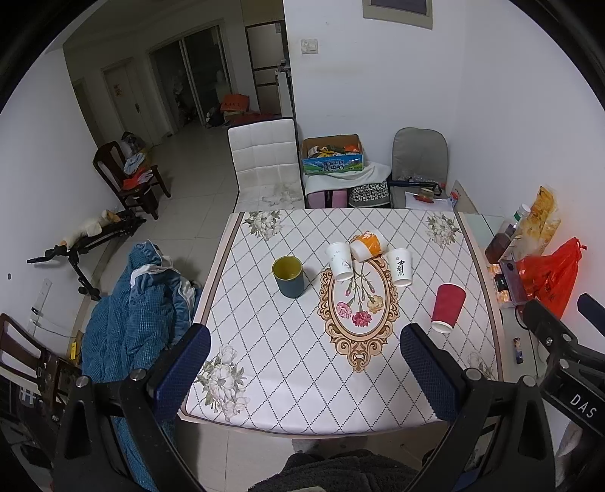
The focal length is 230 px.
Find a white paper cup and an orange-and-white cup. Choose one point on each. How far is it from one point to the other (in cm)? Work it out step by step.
White paper cup: at (339, 251), depth ~ 61.3 cm
Orange-and-white cup: at (368, 245), depth ~ 61.7 cm
Difference in the image plane ~ 8.5 cm
Depth difference = 61.7 - 61.3 = 0.4 cm
Total distance = sqrt(difference in the image plane**2 + depth difference**2) = sqrt(8.5**2 + 0.4**2) = 8.5 cm
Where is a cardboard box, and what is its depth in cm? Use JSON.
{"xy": [351, 161], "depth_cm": 117.5}
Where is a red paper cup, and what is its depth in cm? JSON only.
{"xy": [450, 296], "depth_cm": 48.7}
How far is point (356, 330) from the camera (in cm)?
54.3
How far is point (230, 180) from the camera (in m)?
2.30
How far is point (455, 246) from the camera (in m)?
0.67
